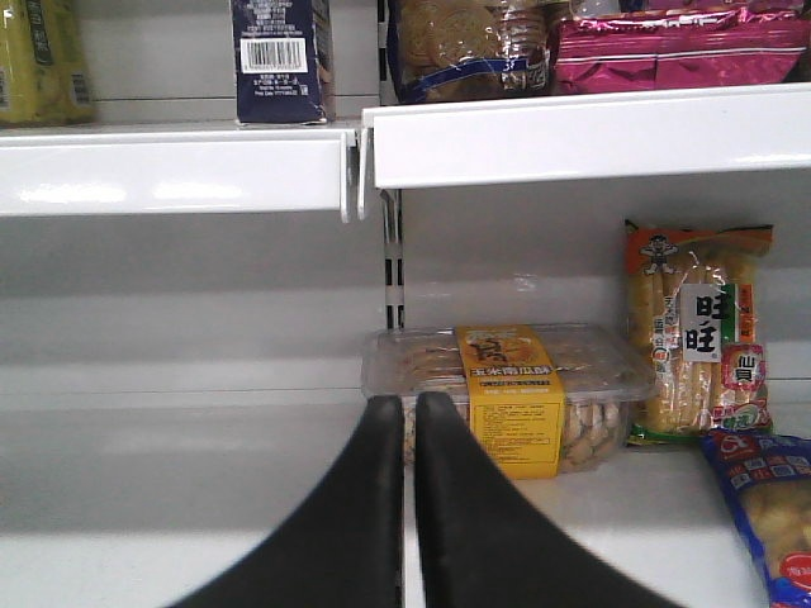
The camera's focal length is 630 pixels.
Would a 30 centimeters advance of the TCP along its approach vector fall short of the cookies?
nope
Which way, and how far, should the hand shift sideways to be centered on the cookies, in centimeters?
left: 5.5 centimeters
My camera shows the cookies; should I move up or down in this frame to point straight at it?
up
